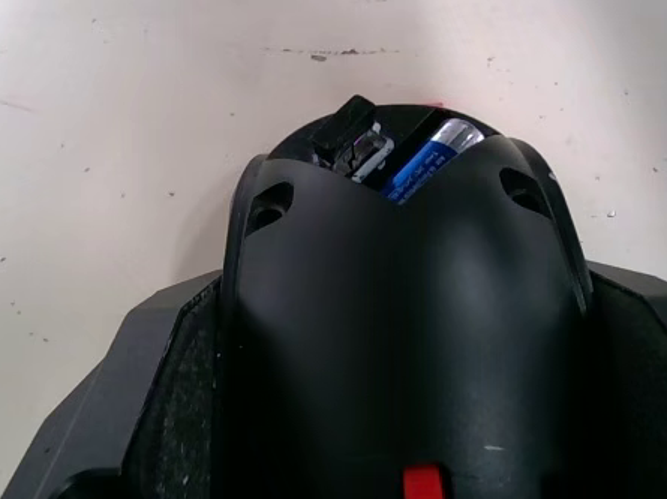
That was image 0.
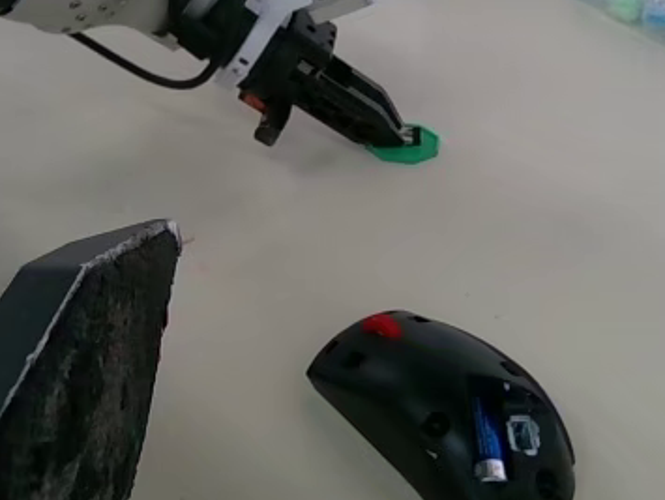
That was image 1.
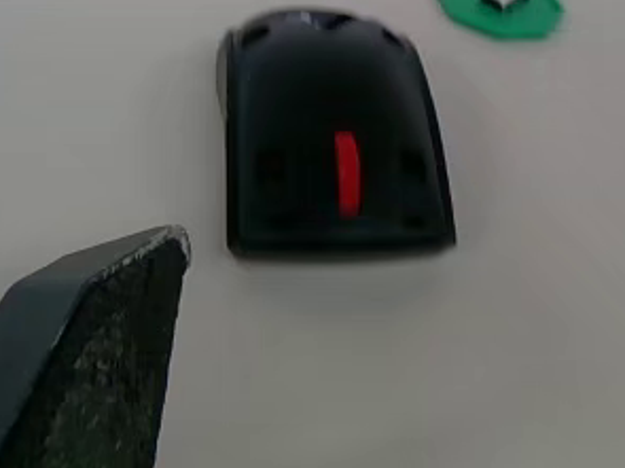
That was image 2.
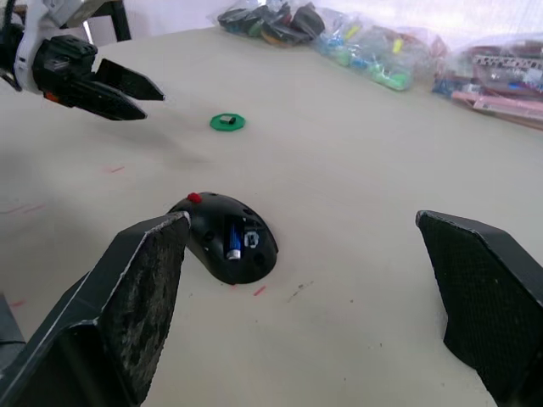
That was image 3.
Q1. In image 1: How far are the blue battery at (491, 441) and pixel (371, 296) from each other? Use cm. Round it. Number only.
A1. 11

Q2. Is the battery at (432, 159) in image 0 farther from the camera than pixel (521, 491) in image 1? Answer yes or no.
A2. no

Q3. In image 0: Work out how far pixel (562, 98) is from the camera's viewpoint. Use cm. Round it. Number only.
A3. 14

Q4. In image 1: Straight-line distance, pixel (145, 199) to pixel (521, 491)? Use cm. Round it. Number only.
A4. 25

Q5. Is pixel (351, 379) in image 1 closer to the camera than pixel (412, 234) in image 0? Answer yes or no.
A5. no

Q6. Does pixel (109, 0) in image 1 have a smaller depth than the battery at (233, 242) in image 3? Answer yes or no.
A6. no

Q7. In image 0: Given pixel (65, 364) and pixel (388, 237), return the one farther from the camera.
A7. pixel (65, 364)

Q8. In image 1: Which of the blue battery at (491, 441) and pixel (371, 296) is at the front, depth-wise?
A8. blue battery at (491, 441)

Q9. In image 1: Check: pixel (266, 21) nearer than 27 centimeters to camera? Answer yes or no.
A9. no

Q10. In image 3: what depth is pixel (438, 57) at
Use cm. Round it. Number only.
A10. 57

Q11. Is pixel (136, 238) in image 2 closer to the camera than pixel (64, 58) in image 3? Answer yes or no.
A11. yes

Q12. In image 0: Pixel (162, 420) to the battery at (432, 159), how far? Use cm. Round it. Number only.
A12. 6

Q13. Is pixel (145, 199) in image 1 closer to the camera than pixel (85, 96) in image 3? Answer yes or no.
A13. no

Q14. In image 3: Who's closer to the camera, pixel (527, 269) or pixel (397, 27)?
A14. pixel (527, 269)

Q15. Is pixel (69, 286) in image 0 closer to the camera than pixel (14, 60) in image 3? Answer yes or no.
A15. yes

